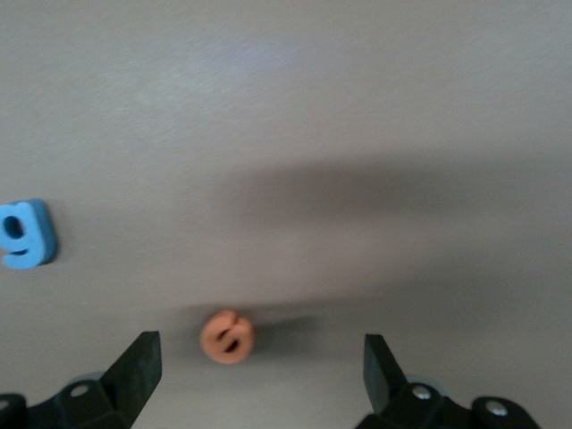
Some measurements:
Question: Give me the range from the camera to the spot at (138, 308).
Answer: 18 centimetres

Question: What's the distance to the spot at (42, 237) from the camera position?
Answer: 17 centimetres

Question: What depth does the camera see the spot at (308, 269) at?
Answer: 18 centimetres

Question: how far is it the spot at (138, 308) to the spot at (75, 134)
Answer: 9 centimetres

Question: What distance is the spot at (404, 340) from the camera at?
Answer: 18 centimetres

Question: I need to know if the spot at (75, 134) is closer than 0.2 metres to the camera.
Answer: Yes

